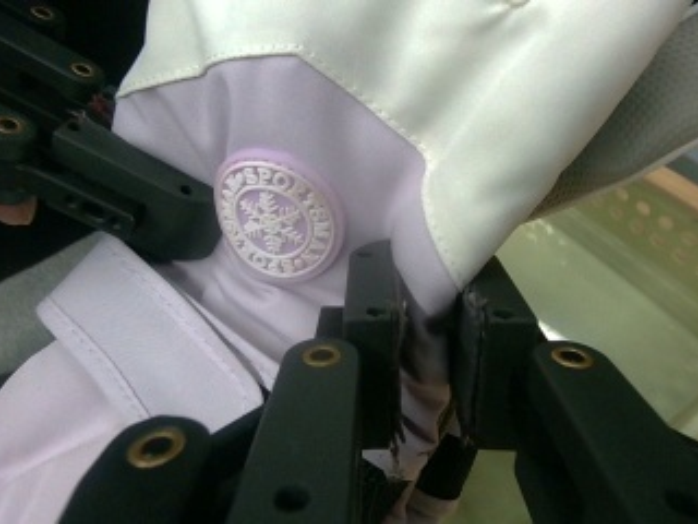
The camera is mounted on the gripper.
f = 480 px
Prompt: What's the camera depth reading for the spot at (552, 40)?
Response: 7.0 centimeters

Prompt: Checking: how far is the spot at (583, 287) from my camera right now?
Response: 29.0 centimeters

Prompt: Quick sanity check: the spot at (459, 282) more than 4 centimeters out from the camera?
Response: Yes

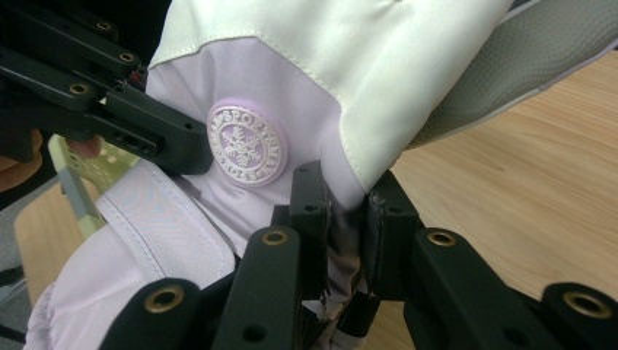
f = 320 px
Prompt: What's the camera depth reading for the spot at (437, 220)?
Response: 26.9 centimeters

Prompt: Checking: how far is the spot at (226, 130) from my camera right now?
Response: 9.8 centimeters

Prompt: Quick sanity check: the spot at (187, 177) more than 5 centimeters out from the camera?
Response: Yes

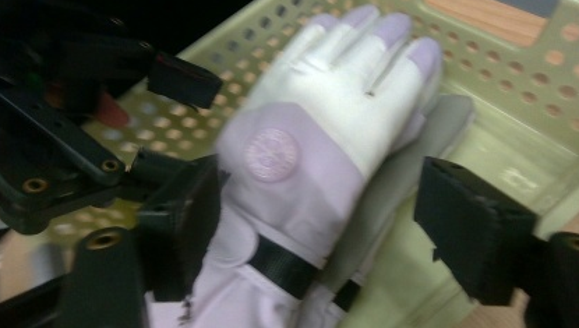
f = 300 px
Prompt: What's the camera depth reading for the spot at (251, 309)?
Response: 13.2 centimeters

Prompt: Checking: how far is the spot at (81, 229) from my camera right now?
Response: 19.0 centimeters

Prompt: Quick sanity check: the spot at (384, 309) more than 9 centimeters out from the camera?
Response: Yes

